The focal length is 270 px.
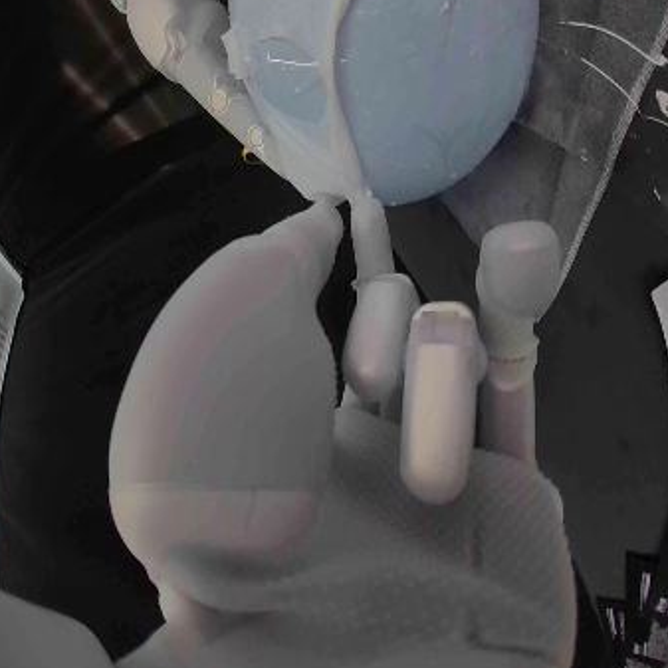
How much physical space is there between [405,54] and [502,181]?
141 millimetres

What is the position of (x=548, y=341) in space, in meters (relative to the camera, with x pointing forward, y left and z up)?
(0.180, -0.174, -0.011)

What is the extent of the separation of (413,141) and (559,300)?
15.5 centimetres

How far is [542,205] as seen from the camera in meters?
0.142

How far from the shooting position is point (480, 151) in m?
0.105

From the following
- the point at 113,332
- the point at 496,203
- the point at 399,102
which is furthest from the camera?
the point at 113,332

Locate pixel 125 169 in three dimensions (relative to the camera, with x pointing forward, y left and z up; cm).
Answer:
(87.0, 91.5, 54.0)

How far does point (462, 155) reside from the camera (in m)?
0.105

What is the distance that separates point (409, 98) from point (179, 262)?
2.839 feet

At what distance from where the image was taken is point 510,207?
168 mm

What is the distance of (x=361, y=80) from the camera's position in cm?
8.0

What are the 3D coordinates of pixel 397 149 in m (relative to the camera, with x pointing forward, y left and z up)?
(0.102, -0.027, 0.062)

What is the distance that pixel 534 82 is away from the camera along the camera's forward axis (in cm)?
10.8

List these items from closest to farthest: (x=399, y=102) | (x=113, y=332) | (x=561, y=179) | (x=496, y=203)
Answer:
(x=399, y=102), (x=561, y=179), (x=496, y=203), (x=113, y=332)

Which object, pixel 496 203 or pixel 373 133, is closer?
pixel 373 133

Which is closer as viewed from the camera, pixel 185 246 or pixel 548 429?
pixel 548 429

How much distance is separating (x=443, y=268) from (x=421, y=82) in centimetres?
22.0

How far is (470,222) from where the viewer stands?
0.211m

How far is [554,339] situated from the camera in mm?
173

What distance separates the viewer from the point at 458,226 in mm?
233

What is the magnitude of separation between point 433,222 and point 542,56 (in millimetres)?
174

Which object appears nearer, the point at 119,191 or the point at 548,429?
the point at 548,429

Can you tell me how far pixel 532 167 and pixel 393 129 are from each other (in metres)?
0.120
